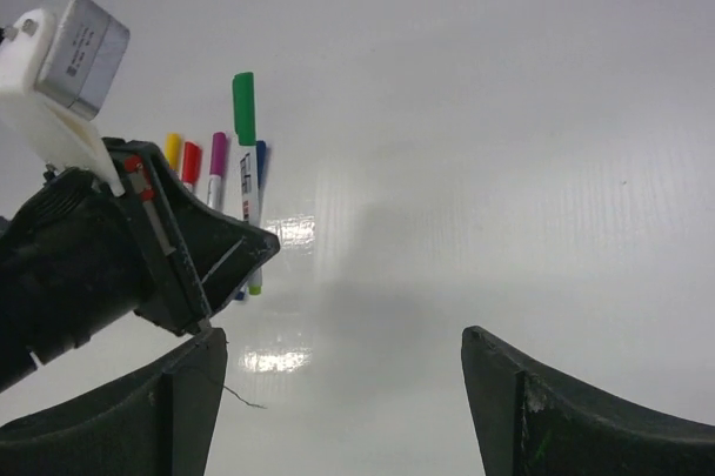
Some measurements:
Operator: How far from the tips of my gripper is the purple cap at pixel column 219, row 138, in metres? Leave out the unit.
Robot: 0.335
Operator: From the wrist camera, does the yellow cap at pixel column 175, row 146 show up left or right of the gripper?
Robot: left
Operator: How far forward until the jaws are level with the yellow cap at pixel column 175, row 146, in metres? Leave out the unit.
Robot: 0.305
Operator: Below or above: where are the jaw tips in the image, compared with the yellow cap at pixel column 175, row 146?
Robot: below
